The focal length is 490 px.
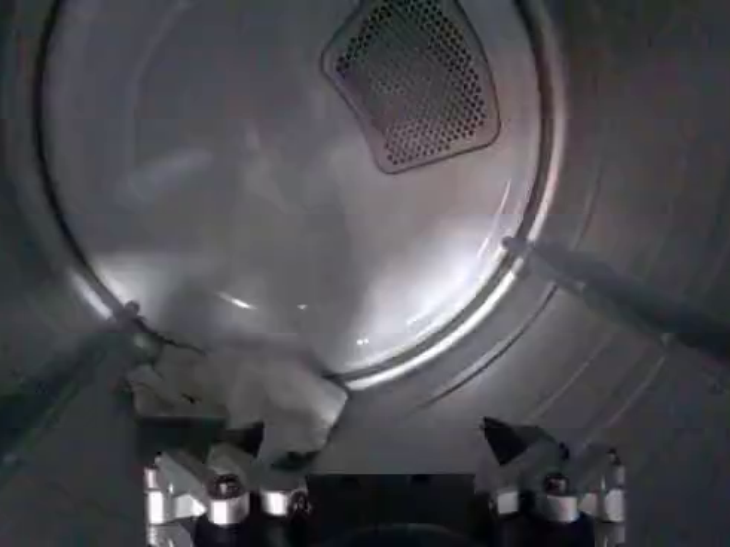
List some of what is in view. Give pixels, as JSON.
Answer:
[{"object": "clothes", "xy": [259, 391]}, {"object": "perforated vent", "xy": [412, 81]}]

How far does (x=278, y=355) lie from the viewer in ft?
1.994

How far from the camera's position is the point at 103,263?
536 millimetres

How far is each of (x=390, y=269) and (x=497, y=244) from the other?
128 mm

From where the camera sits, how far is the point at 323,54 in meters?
0.517

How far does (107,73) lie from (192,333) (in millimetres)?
297

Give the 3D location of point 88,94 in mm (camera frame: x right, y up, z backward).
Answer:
(-276, 178, -478)

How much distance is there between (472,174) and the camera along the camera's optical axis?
0.563m

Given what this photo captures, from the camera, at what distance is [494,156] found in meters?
0.555

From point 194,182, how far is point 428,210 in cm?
27.1

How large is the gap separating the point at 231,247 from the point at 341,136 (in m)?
0.183

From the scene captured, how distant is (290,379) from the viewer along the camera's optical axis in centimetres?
59.4

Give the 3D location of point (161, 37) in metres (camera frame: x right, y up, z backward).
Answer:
(-0.199, 0.230, -0.472)

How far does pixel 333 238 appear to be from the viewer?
58.5 centimetres

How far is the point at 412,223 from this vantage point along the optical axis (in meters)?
0.582
